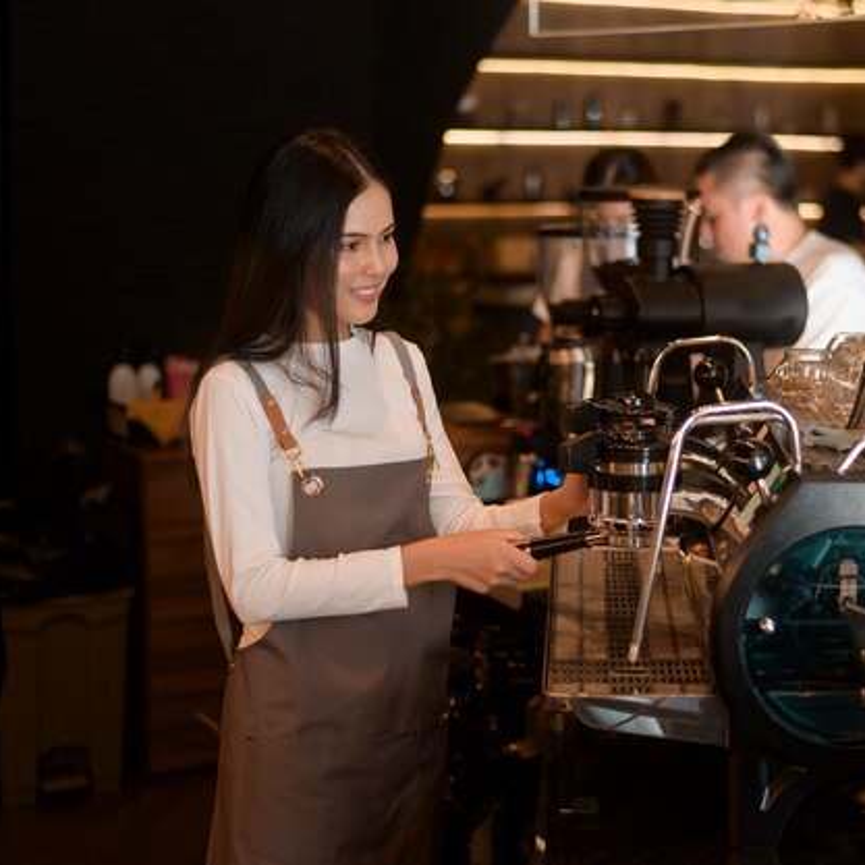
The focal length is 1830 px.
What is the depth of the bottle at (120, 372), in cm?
581.6
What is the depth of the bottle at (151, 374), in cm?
586.7
